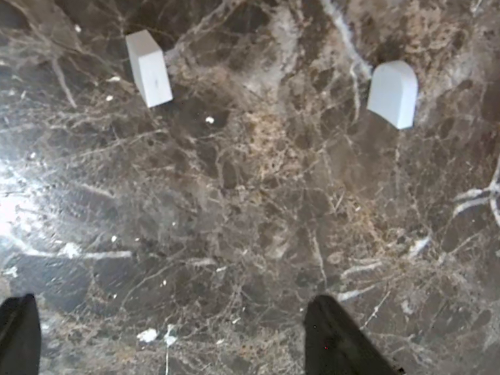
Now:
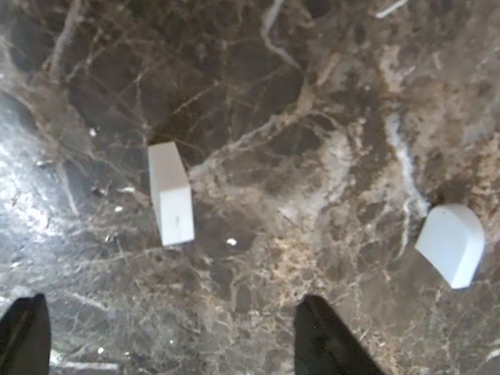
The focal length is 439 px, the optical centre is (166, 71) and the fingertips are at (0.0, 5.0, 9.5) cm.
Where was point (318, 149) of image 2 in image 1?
[268, 25]
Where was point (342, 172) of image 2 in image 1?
[291, 43]
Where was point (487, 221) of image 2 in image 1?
[424, 78]
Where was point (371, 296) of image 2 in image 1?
[339, 161]
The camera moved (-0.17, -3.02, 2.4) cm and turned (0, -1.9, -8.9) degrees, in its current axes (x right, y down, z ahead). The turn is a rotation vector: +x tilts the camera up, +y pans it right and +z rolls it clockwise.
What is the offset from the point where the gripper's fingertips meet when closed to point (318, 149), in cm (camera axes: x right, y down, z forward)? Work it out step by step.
In image 1: (268, 25)
Lens distortion: small
With the camera's turn undone = (268, 25) rotated by (0, 1.9, 8.9) degrees = (289, 42)
Disparity in y = 42 - 149 = -107 px
Pixels from centre = 42 - 71 = -29 px
Depth = (focal length * move down - pixels from centre * move ahead) / disparity = (439 * (-3.02) - (-29) * 2.4) / (-107) = (-1325.78 - (-69.6)) / (-107) = -1256.18 / (-107) = 11.7 cm
Right of the camera = (x - centre x) * depth / focal length = (318 - 166) * 11.7 / 439 = 4.1 cm
Down from the camera = (y - centre y) * depth / focal length = (149 - 71) * 11.7 / 439 = 2.1 cm
From the fingertips = (right, down, depth) - fingertips = (4.1, 2.1, 11.7) - (0.0, 5.0, 9.5) = (4.1, -2.9, 2.2) cm
Is that point where the fingertips would close? no
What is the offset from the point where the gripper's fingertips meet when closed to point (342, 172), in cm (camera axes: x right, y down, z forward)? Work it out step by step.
In image 1: (291, 43)
Lens distortion: small, but non-square pixels can throw off triangulation
Depth by eye: about 13.3 cm
Right of the camera: about 5.3 cm
Down from the camera: about 2.8 cm
From the fingertips = (right, down, depth) - fingertips = (5.3, 2.8, 13.3) - (0.0, 5.0, 9.5) = (5.3, -2.2, 3.8) cm
Is that point where the fingertips would close? no
